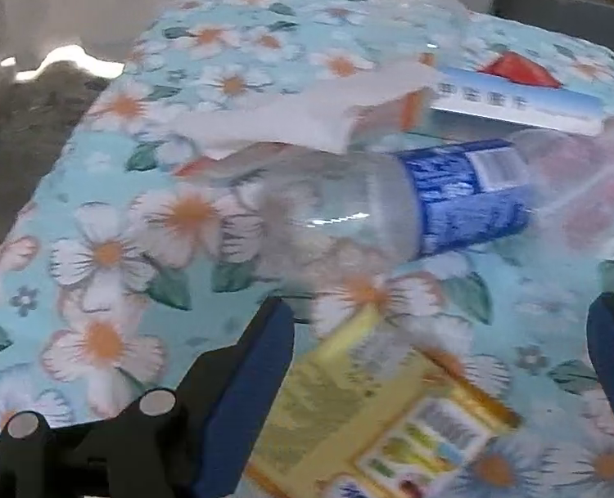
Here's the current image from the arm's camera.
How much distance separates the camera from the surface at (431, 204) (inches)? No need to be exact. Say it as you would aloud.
Ten inches.
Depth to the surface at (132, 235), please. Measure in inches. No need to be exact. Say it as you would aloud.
Eleven inches.
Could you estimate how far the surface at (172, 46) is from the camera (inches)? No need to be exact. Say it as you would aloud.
Sixteen inches.
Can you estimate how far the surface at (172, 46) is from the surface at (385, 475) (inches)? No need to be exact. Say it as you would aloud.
Fifteen inches.
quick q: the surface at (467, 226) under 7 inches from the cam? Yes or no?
No.
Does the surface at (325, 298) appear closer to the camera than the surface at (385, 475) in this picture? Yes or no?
No.
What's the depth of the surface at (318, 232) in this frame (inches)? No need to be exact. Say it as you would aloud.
Twelve inches.
